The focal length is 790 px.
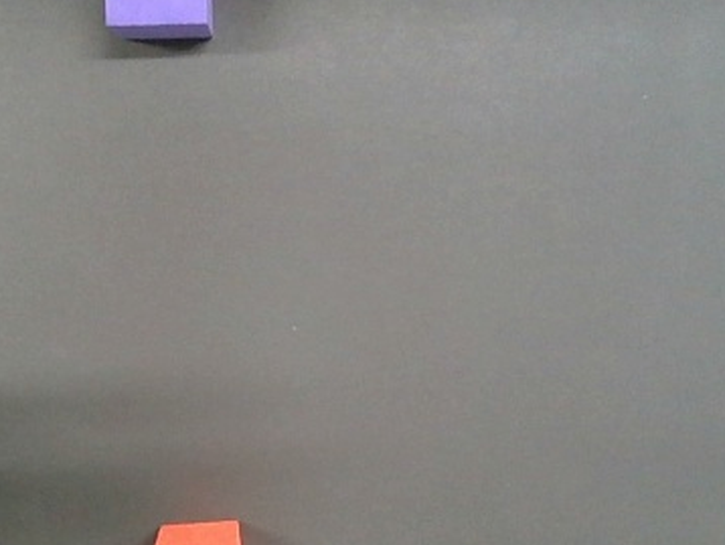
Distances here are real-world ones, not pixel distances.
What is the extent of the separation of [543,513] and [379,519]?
0.126 metres

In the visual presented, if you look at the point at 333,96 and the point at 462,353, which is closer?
the point at 333,96

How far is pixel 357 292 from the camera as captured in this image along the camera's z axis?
56.8 cm

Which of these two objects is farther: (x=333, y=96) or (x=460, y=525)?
(x=460, y=525)

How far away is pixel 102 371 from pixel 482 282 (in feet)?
0.930

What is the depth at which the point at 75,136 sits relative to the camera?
527mm

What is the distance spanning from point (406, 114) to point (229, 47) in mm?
129

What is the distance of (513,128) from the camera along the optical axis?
566mm

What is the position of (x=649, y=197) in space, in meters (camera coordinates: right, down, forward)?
(0.199, -0.052, 0.585)

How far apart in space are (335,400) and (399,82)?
0.230 meters

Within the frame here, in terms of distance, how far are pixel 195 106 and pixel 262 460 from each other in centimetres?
26.2

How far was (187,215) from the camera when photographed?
545 mm

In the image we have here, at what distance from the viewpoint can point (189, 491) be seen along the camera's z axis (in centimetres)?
57.4

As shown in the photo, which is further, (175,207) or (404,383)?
(404,383)

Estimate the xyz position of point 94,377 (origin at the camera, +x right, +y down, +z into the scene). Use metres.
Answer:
(-0.197, 0.077, 0.552)

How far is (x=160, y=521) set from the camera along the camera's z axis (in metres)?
0.574

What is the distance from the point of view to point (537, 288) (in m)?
0.585

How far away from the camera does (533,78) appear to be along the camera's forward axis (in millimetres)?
563

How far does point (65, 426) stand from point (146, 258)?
14.2 cm

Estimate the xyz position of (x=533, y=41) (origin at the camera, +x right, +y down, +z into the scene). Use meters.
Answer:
(0.113, -0.155, 0.559)

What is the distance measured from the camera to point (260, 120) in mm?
542
